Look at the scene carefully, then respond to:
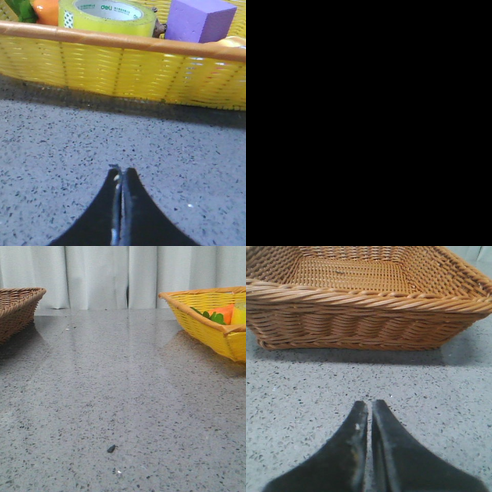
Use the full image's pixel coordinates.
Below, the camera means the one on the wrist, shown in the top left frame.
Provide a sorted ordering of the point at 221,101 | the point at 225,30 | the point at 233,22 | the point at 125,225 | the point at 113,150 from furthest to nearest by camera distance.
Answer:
the point at 233,22, the point at 225,30, the point at 221,101, the point at 113,150, the point at 125,225

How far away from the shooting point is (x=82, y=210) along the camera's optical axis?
15.2 cm

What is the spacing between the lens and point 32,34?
16.7 cm

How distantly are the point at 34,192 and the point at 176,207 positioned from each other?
0.293ft

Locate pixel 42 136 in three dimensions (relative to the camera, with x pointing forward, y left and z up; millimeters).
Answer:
(193, 62, -10)

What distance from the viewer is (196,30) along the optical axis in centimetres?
31.7

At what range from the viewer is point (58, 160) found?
0.177 m

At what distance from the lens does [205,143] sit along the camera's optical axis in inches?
8.40

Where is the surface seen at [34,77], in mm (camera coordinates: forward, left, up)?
(226, 80, 41)

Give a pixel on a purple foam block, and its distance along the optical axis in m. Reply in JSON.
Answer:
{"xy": [197, 19], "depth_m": 0.309}

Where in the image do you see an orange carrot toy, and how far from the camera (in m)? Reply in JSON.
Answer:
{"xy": [44, 10], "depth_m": 0.304}

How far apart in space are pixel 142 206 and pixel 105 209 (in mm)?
12

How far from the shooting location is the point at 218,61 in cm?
17.8

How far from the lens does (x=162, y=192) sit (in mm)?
169

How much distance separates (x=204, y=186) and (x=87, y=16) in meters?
0.190

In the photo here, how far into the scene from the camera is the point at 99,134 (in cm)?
20.4

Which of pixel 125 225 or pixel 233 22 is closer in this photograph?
pixel 125 225

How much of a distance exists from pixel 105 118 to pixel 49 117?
0.154ft

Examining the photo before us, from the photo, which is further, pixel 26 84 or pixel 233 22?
pixel 233 22
